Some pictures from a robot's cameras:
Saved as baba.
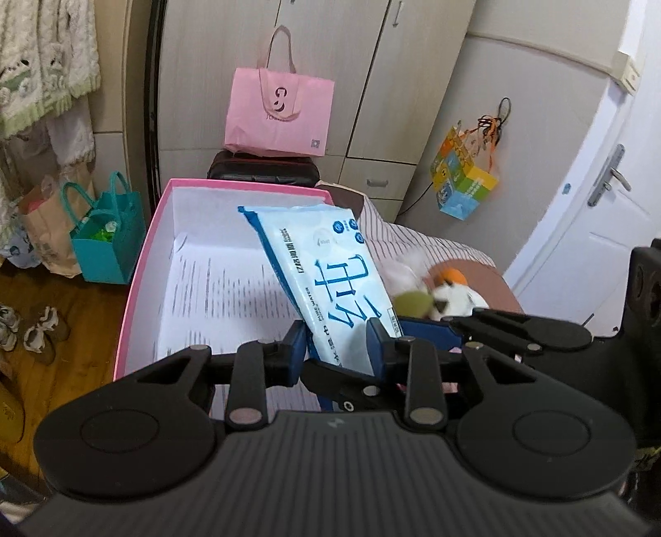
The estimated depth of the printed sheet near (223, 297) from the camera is three hundred fifty-two millimetres.
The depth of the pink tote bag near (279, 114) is eight hundred forty-two millimetres.
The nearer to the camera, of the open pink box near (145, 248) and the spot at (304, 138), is the open pink box near (145, 248).
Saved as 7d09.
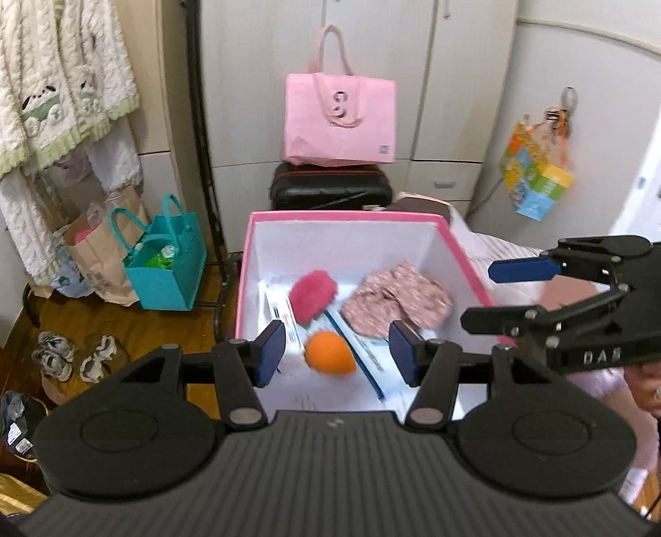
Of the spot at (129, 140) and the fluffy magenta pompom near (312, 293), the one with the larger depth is the spot at (129, 140).
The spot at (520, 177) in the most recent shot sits seven hundred ninety-four millimetres from the camera.
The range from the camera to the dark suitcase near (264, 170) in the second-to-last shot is eight hundred eighty-eight millimetres.
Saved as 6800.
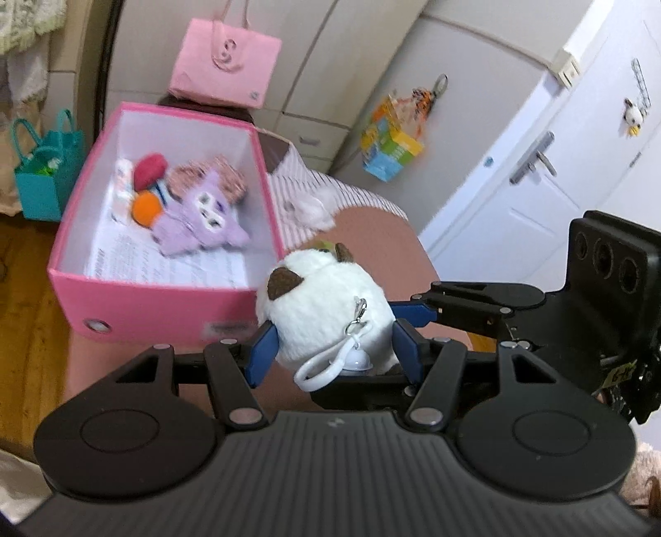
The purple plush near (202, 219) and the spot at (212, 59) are seven hundred thirty-nine millimetres apart.
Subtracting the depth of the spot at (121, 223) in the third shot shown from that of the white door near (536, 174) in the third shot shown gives five hundred thirty-three millimetres.
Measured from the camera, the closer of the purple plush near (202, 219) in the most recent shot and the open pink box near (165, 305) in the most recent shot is the open pink box.
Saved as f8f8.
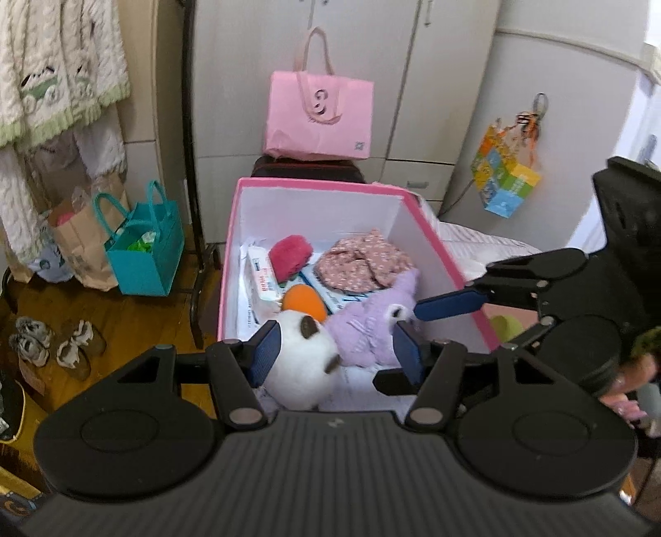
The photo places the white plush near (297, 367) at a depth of two hundred nineteen millimetres.
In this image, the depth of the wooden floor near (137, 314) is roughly nine hundred ninety-seven millimetres.
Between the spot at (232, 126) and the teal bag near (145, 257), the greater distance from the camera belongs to the spot at (232, 126).
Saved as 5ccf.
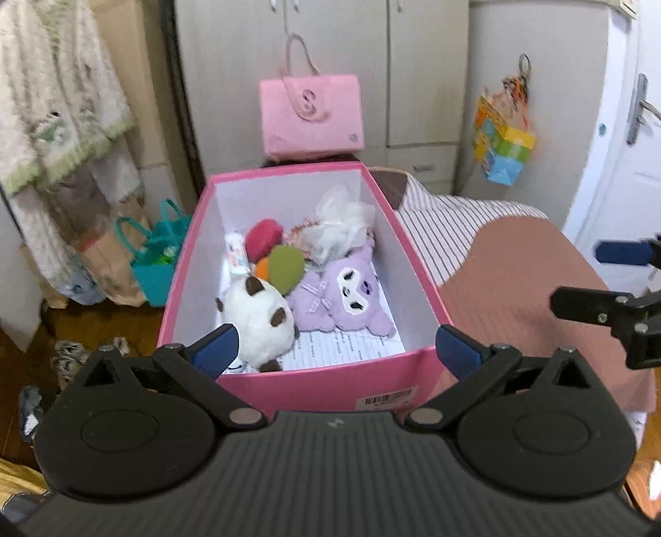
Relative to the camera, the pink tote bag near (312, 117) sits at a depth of eight hundred eighty-four millimetres.
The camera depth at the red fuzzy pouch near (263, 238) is three hundred seventy-eight millimetres.
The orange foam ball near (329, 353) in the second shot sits two hundred sixty-nine millimetres from the camera.
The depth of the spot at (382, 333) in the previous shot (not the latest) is two hundred seventy-eight millimetres.
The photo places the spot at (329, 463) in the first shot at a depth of forty-eight millimetres.
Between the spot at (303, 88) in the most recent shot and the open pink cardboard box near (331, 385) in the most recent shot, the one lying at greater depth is the spot at (303, 88) in the most recent shot.
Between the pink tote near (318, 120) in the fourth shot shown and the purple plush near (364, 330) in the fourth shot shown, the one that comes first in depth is the purple plush.
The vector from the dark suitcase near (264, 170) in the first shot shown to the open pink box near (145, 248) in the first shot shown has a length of six hundred ninety-five millimetres.
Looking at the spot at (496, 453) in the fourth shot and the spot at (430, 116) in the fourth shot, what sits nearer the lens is the spot at (496, 453) in the fourth shot.
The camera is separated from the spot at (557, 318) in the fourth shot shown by one hundred twenty-six millimetres.
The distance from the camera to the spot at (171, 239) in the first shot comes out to three hundred fifty-seven millimetres.
